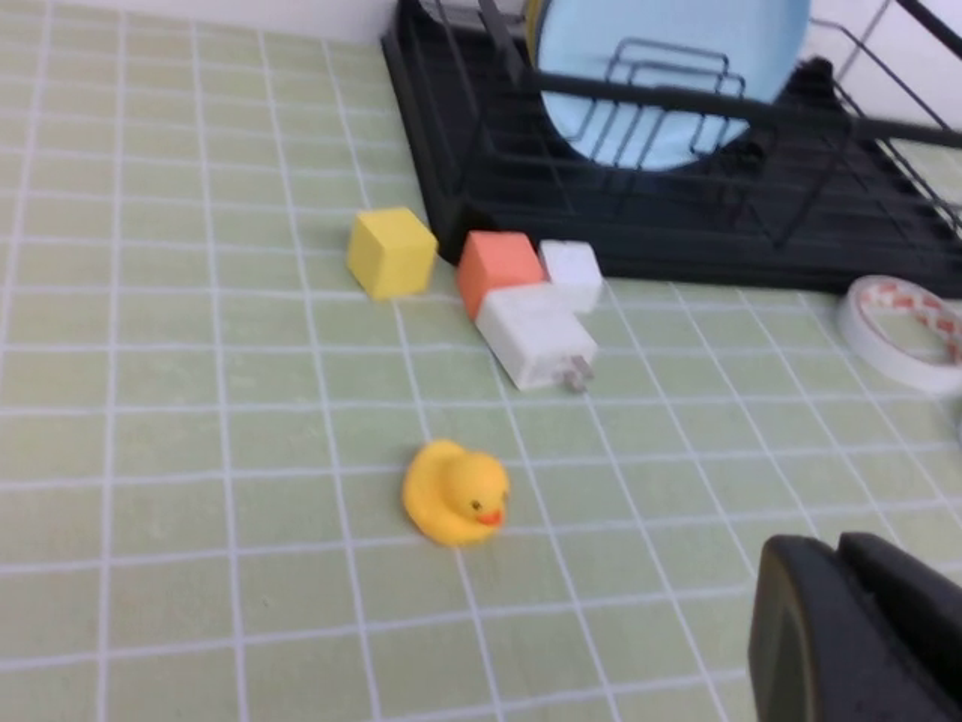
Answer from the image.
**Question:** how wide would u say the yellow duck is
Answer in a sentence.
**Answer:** The width across the yellow duck works out to 4.8 centimetres.

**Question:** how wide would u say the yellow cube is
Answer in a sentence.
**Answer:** The width across the yellow cube works out to 4.9 centimetres.

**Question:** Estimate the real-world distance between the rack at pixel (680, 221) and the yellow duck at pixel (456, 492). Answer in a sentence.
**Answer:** The distance of the rack at pixel (680, 221) from the yellow duck at pixel (456, 492) is about 30.8 centimetres.

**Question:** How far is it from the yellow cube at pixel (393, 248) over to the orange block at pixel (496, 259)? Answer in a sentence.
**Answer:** The yellow cube at pixel (393, 248) and the orange block at pixel (496, 259) sit about 5.9 centimetres from each other.

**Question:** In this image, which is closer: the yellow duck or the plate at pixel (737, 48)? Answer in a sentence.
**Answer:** Between the yellow duck and the plate at pixel (737, 48), the one that comes first in depth is the yellow duck.

